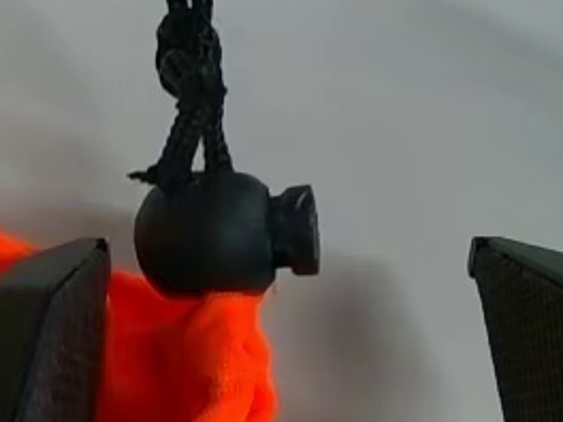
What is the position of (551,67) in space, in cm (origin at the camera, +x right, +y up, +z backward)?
(5.1, 2.7, -16.4)

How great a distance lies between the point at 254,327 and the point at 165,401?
1.5 centimetres

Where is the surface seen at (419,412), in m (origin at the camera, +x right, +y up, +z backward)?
(0.017, -0.026, -0.109)

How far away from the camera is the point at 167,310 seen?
0.349 ft

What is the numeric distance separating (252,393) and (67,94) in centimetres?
5.7

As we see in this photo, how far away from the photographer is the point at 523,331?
92mm

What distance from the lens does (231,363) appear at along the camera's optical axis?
0.096 m

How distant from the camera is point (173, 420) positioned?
94 mm

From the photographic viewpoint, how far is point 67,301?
8.2 centimetres

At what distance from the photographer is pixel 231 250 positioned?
9.7 centimetres

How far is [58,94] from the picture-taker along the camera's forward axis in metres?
0.127

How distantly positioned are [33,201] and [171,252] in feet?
0.086

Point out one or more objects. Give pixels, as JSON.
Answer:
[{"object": "black cord stopper", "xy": [216, 231]}]

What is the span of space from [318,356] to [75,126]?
49mm

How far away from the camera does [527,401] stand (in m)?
0.090
